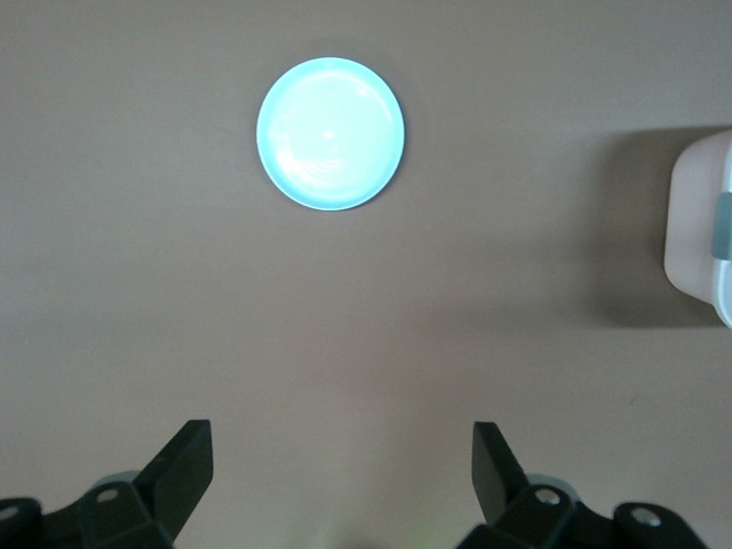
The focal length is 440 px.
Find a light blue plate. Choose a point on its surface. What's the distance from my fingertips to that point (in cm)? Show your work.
Where the fingertips would meet: at (341, 447), depth ≈ 16.4 cm
Light blue plate: at (332, 120), depth ≈ 56.5 cm
Ahead = object depth − fingertip depth = 56.5 − 16.4 = 40.1 cm
Right of the fingertips ≈ -3.7 cm
Down from the fingertips ≈ -26.5 cm
Total distance = √(ahead² + right² + down²) = √(40.1² + (-3.7)² + (-26.5)²) = 48.2 cm
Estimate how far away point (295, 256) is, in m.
0.604
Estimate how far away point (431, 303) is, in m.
0.605
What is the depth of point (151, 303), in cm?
62.7
